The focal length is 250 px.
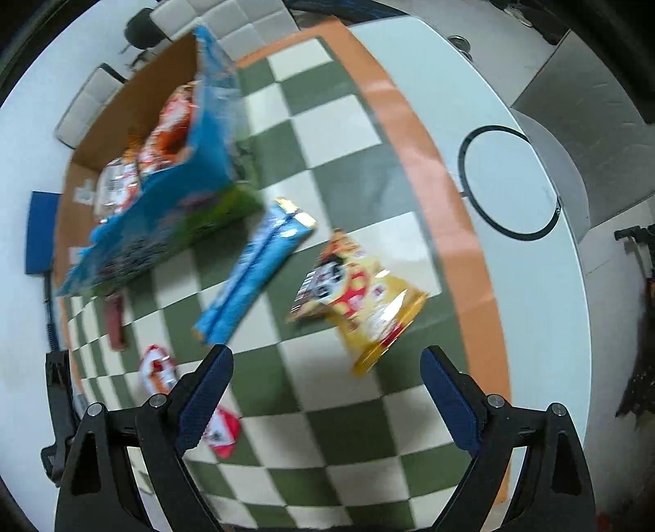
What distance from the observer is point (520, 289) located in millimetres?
182

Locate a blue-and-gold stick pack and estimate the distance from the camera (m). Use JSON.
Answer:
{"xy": [256, 266], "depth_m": 0.221}

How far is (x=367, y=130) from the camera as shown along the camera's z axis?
214 millimetres

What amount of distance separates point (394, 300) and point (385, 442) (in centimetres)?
14.5

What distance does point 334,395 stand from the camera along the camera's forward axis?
8.53 inches

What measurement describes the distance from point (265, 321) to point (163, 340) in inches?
6.30

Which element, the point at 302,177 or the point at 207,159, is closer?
the point at 207,159

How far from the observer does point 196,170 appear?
13.7 cm

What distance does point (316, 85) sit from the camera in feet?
0.753

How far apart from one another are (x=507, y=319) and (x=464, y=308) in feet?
0.161

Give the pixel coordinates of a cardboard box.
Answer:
(135,123)

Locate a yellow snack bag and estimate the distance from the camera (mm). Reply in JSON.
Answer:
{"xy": [360, 299], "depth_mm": 194}

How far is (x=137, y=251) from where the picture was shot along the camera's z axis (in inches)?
8.01

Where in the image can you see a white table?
[545, 311]

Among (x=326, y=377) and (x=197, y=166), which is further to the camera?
(x=326, y=377)

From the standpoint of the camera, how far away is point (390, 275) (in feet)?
0.665

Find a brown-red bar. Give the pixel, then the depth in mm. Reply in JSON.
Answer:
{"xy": [115, 323], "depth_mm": 293}

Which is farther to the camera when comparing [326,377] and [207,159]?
[326,377]

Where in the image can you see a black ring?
[508, 182]

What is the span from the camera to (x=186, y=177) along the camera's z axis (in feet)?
0.456

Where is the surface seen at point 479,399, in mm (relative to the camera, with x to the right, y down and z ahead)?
(51, 41, 66)

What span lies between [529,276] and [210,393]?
0.845ft

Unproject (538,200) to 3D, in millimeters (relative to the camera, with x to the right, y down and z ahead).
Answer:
(210, -77, 176)
